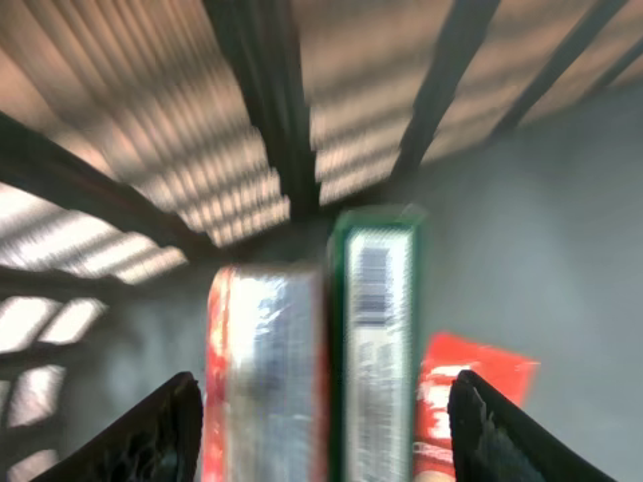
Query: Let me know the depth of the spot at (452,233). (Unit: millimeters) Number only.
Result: 159
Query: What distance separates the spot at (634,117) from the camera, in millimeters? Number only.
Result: 162
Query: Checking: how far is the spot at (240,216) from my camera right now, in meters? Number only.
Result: 0.122
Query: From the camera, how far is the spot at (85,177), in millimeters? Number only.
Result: 75
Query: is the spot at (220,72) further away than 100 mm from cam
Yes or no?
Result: No.
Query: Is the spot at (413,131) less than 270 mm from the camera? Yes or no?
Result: Yes.
